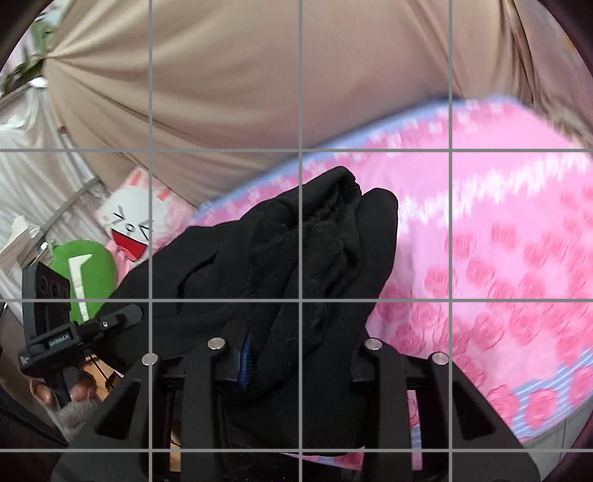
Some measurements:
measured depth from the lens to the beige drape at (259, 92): 453 millimeters.
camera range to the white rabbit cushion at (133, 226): 712 millimeters.
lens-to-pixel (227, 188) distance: 788 millimeters.
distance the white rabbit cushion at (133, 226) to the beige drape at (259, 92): 664 millimeters.
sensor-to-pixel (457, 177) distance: 258 millimeters.
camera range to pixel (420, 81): 394 millimeters.
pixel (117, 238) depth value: 699 millimeters.
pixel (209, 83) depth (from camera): 436 millimeters.
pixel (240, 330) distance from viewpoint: 92 millimeters.
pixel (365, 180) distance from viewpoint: 387 millimeters.
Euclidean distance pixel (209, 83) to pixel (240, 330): 583 millimeters.
